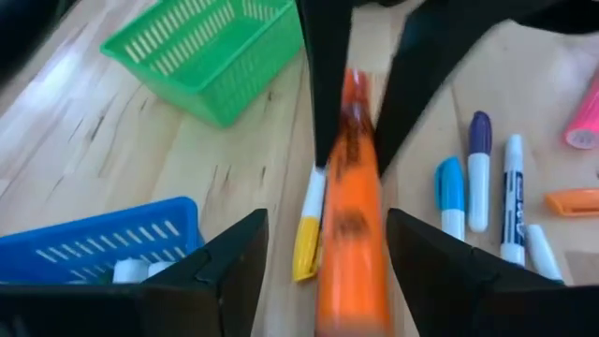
Q1. If the camera faces along -z, as in OpenGL, which would have the smaller z coordinate, the blue marker at column 447, row 174 or the orange marker at column 352, row 310?
A1. the blue marker

Q2. If someone said the camera shows the blue marker at column 447, row 174 on the gripper's left, would you agree or disagree?
A2. disagree

Q3. Swiping on a touchscreen showing this image from the orange marker at column 352, row 310 straight over to the blue marker at column 447, row 174, would the swipe go left or right?
A3. right

Q4. Reading the photo as a north-up map, which of the blue marker at column 447, row 174 or the orange marker at column 352, row 310 would you reach first when walking in from its northern edge?
A4. the blue marker

